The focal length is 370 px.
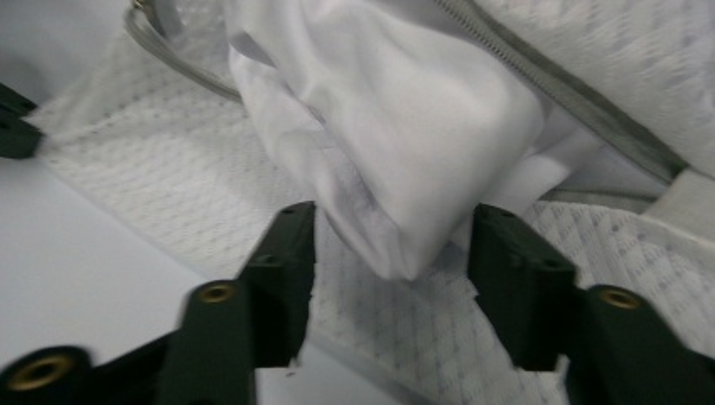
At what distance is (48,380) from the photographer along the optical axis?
0.053m

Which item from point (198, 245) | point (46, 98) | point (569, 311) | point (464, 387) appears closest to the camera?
point (569, 311)

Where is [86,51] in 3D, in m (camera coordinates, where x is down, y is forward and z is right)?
(-0.086, 0.207, -0.154)

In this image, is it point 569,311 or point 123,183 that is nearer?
point 569,311

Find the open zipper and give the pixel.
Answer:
(557, 90)

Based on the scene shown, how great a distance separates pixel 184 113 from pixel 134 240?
65mm

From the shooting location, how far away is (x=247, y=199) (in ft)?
0.465

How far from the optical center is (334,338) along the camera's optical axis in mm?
121

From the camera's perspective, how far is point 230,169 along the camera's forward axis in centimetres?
15.6

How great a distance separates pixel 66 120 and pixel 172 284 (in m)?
0.100

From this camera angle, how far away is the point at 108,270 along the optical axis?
0.135 metres

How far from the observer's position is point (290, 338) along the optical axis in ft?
0.234

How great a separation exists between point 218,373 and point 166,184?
12.3 centimetres

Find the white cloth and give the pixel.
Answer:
[405,127]

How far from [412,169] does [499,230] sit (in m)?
0.027

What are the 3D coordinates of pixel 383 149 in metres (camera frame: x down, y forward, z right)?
(-0.014, 0.097, 0.007)

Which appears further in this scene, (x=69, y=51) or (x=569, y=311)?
(x=69, y=51)

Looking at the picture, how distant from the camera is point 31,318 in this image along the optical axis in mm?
127

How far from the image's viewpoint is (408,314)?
0.105 meters
